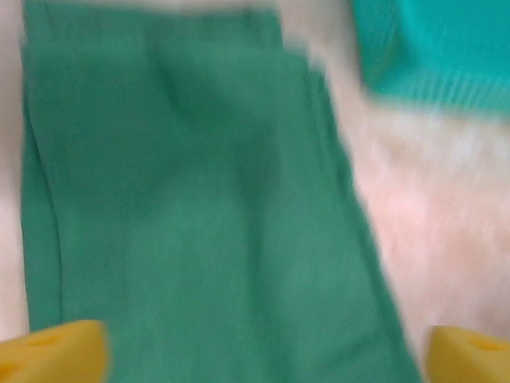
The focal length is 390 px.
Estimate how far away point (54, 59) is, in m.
0.27
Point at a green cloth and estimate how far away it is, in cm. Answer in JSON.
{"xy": [193, 220], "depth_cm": 27.4}
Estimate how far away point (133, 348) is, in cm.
23.8
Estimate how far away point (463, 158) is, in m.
0.38
